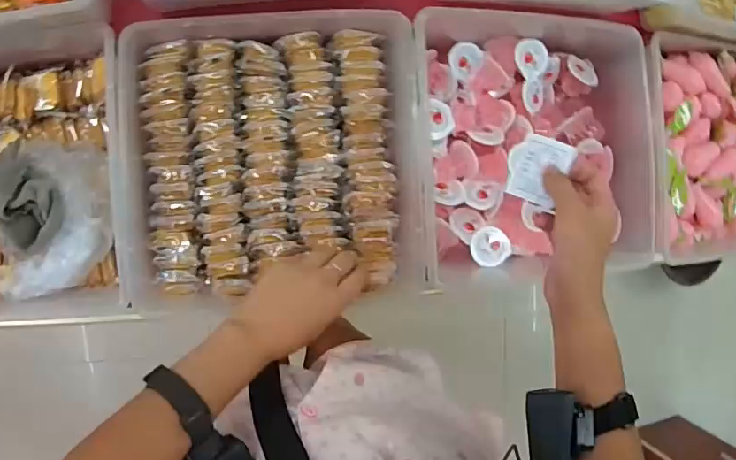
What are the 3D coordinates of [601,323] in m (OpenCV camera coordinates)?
(0.180, 0.072, 0.389)

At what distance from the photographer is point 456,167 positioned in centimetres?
63.3

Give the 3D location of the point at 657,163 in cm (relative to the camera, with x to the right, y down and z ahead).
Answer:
(35.2, -8.0, 59.3)

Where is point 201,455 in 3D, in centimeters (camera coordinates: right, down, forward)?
(-12.6, 17.3, 37.7)

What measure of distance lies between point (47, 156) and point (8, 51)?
0.500 ft

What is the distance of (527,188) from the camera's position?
463 millimetres

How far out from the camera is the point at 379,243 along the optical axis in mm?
576

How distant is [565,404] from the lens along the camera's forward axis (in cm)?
36.1

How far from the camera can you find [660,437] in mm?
1418

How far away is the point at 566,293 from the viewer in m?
0.400

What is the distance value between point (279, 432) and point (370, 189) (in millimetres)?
267

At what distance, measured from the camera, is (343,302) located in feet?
1.655

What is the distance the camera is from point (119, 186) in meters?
0.482

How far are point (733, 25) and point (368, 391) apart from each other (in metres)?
0.675

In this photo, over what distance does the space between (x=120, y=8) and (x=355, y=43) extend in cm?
25.8

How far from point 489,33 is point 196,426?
524 millimetres

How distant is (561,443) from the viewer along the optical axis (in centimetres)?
35.7
